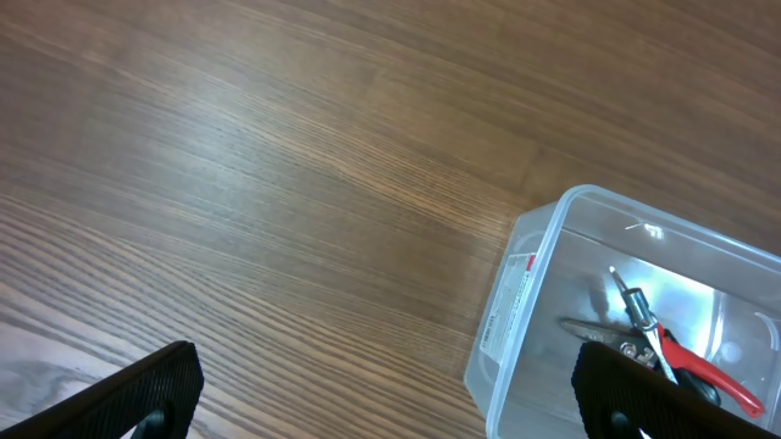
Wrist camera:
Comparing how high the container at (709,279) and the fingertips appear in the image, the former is higher.
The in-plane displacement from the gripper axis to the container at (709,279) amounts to 29.7 centimeters to the right and 13.8 centimeters down.
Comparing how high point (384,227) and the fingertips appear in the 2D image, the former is higher.
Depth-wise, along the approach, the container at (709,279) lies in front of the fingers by 23.4 centimeters.
